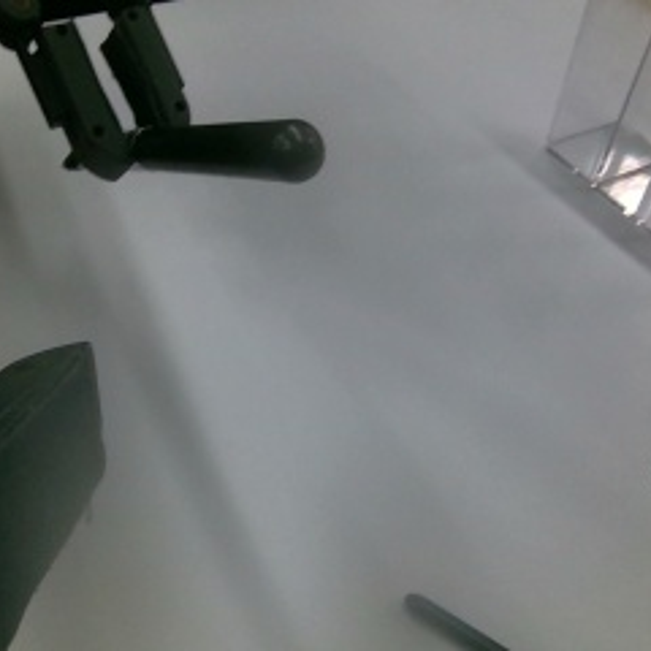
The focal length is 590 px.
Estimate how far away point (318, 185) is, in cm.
31.0
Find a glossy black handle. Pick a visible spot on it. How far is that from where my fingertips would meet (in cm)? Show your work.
Where the fingertips would meet: at (371, 358), depth ≈ 11.2 cm
Glossy black handle: at (259, 150), depth ≈ 11.4 cm
Ahead = object depth − fingertip depth = 11.4 − 11.2 = 0.2 cm
Right of the fingertips ≈ -2.2 cm
Down from the fingertips ≈ -4.0 cm
Distance = √(ahead² + right² + down²) = √(0.2² + (-2.2)² + (-4.0)²) = 4.6 cm
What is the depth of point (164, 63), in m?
0.171
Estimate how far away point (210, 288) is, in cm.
26.5
